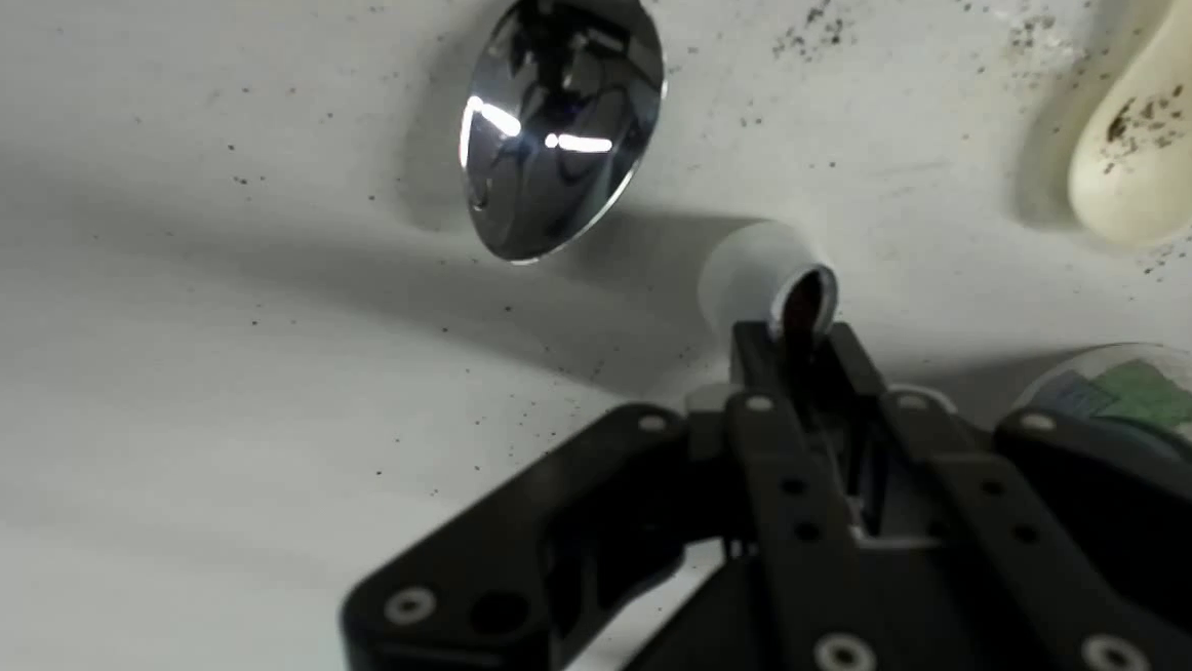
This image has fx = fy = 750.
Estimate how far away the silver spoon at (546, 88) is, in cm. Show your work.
Physical size ~ 4.0 cm
Edges: (474, 69), (658, 118)
Size in the image = sqrt((658 - 474)**2 + (118 - 69)**2) = 190 px
Distance from the camera = focal length * physical size / size in the image = 750 * 4.0 / 190 = 15.8 cm
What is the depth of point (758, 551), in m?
0.086
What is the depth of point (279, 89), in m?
0.181
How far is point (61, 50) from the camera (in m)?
0.178
